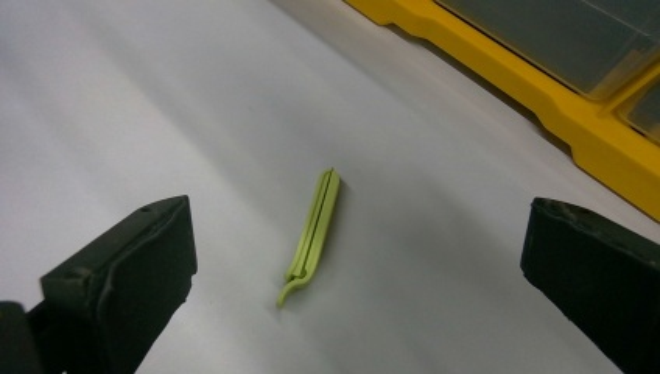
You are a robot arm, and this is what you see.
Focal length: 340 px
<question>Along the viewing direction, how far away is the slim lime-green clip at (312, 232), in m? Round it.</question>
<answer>Roughly 0.15 m</answer>
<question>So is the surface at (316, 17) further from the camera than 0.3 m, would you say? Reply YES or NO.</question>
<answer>NO</answer>
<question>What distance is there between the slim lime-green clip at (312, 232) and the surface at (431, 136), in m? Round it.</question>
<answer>Roughly 0.09 m</answer>
